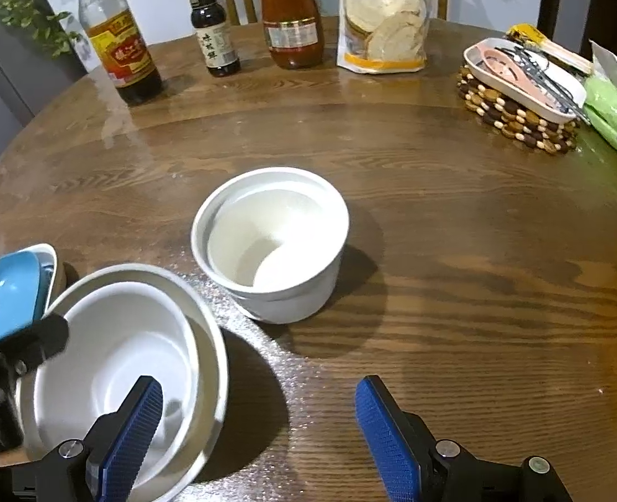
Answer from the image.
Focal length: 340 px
how much further back is the point at (x=247, y=66) compared to the point at (x=261, y=202)
No need to be exact. Say it as you would aloud.
=> two hundred thirteen millimetres
how much further back is the point at (x=169, y=414) compared to the point at (x=179, y=441)
No need to be exact. Say it as you would aloud.
=> forty-seven millimetres
how much further back is the point at (x=427, y=50) compared to the point at (x=311, y=411)
No need to be exact. Say it as you would aloud.
=> two hundred forty-two millimetres
Need depth of the point at (x=448, y=334) from the camera. No need to be exact. Say it as you would aloud.
=> two hundred millimetres
Taking depth into account, what's the distance between the point at (x=179, y=441) and the point at (x=311, y=411)? No need to be exact. Say it as you would aloud.
=> eighty-three millimetres
